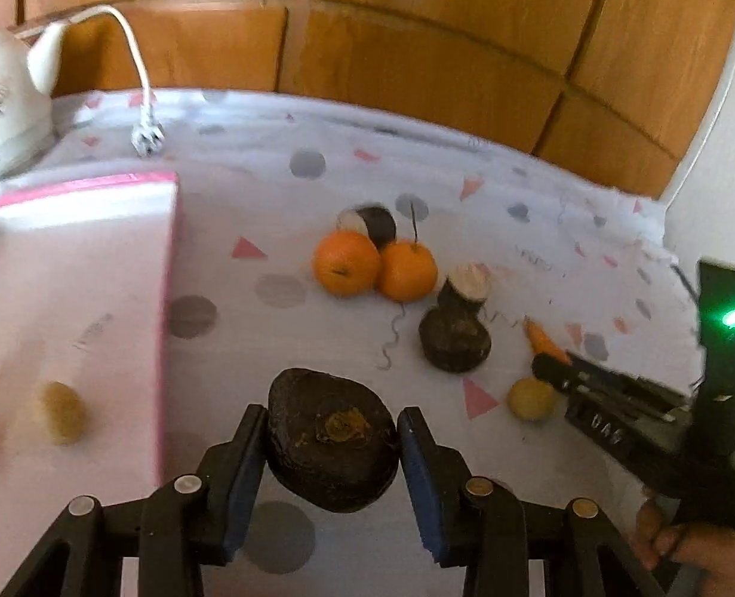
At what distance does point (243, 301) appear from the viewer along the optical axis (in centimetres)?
19.7

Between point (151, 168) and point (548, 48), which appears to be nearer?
point (151, 168)

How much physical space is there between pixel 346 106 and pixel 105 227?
1.034 ft

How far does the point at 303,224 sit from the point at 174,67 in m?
0.30

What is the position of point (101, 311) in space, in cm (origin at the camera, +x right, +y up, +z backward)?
(-14.3, -0.5, -16.0)

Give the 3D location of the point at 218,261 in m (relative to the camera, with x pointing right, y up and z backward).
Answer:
(-0.092, 0.024, -0.213)

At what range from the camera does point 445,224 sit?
319 millimetres

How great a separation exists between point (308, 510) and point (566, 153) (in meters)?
0.61

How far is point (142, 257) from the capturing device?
0.630ft

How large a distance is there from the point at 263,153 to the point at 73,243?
6.98 inches

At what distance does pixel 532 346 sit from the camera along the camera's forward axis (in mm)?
243

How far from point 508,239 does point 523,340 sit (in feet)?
0.43

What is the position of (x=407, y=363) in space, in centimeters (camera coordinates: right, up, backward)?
(2.2, -3.6, -20.1)

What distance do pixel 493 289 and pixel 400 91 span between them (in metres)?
0.30

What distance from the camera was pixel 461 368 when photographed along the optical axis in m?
0.20

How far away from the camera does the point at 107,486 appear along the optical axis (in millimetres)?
106

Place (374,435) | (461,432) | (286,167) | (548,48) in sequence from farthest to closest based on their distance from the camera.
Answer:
(548,48)
(286,167)
(461,432)
(374,435)

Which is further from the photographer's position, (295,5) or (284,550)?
(295,5)

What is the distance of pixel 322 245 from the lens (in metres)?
0.21

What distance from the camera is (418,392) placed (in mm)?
189

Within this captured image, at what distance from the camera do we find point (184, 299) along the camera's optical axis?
0.18 meters

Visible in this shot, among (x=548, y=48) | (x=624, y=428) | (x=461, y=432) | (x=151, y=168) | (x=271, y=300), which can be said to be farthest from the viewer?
(x=548, y=48)

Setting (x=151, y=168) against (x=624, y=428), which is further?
(x=151, y=168)
